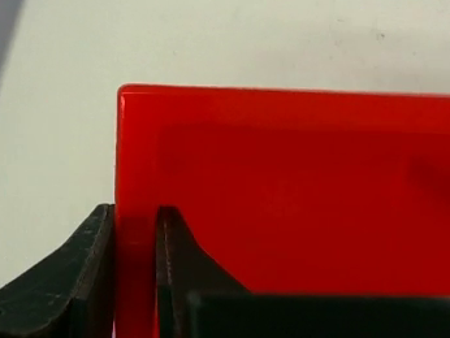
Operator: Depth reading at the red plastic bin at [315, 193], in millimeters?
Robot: 163 millimeters
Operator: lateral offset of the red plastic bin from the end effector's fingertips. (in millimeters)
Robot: right 58 millimeters
